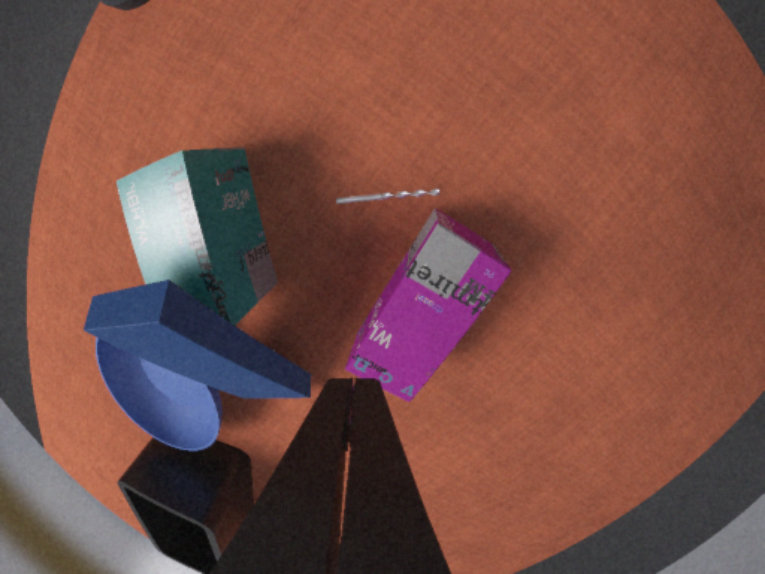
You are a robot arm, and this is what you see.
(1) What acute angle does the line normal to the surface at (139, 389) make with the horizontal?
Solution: 46°
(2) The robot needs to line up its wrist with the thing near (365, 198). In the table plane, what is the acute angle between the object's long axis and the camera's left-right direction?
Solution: 6°
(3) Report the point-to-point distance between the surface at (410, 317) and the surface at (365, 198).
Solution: 8 centimetres
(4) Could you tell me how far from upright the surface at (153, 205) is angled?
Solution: 90°
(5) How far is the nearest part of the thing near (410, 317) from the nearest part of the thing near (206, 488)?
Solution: 19 centimetres
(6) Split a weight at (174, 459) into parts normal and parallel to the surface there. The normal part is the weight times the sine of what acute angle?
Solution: 0°
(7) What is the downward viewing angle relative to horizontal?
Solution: 67°
